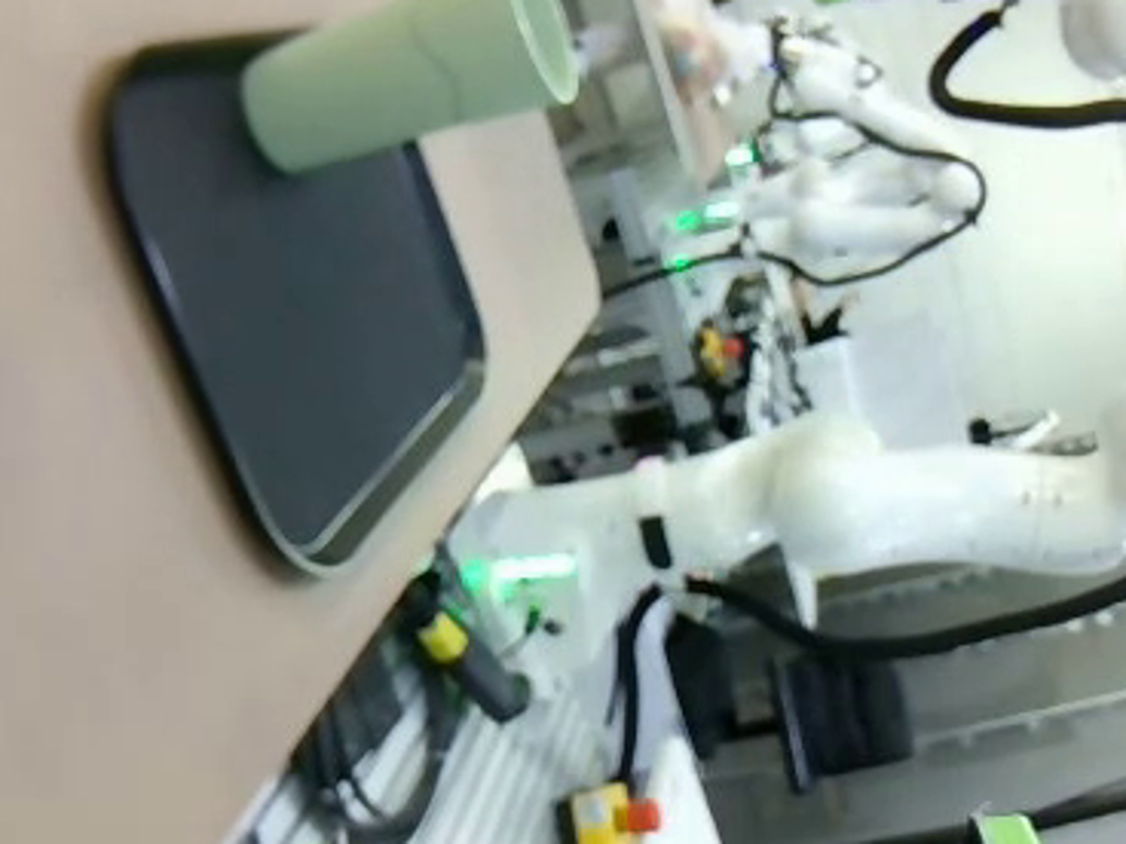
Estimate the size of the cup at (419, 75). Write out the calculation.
Actual size ≈ 17.4 cm
Endpoints: (261, 147), (560, 12)
Apparent size = √((560 - 261)² + (147 - 12)²) = 328 px
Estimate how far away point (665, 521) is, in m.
1.04
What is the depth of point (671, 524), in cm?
103.3
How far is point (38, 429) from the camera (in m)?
0.37
